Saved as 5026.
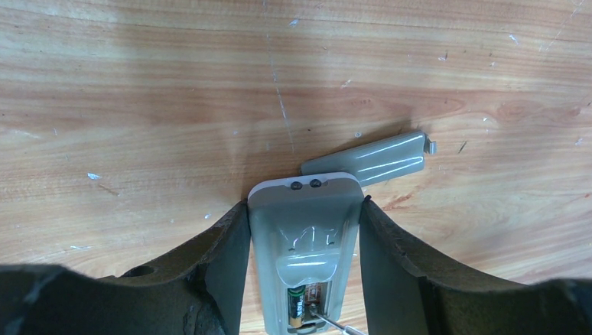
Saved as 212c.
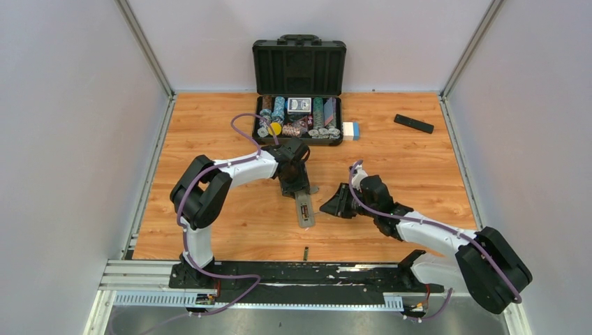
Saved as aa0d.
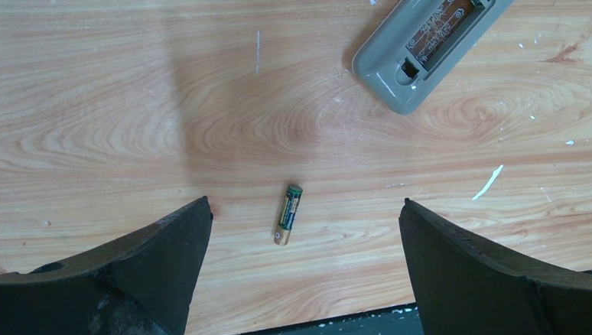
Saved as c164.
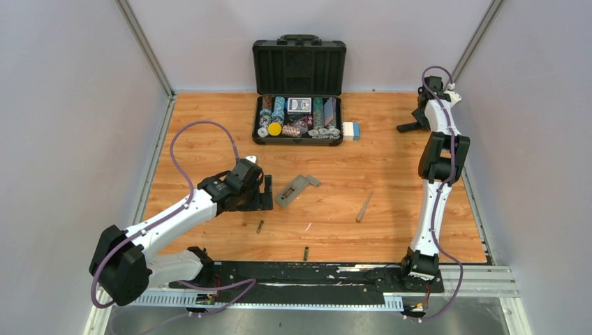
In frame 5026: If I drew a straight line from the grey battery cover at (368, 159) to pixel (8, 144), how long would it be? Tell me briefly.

About 12.9 centimetres.

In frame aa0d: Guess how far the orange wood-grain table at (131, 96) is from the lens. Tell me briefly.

18.5 centimetres, roughly.

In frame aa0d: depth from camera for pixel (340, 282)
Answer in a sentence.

I'd estimate 26.1 centimetres.

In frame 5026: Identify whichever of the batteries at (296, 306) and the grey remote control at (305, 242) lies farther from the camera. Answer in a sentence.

The batteries are further.

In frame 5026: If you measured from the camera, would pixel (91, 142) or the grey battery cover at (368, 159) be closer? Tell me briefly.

Looks like pixel (91, 142).

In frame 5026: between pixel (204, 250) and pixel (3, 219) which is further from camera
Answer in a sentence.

Pixel (3, 219) is further away.

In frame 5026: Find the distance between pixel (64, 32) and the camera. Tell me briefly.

Looks like 9.1 centimetres.

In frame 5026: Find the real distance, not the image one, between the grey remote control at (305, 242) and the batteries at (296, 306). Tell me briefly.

About 5.3 centimetres, straight-line.

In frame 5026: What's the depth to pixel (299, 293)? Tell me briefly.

About 16.9 centimetres.

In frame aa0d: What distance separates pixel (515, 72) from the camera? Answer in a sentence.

The depth is 21.6 centimetres.

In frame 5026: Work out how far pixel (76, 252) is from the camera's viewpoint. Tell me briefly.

Looks like 14.2 centimetres.

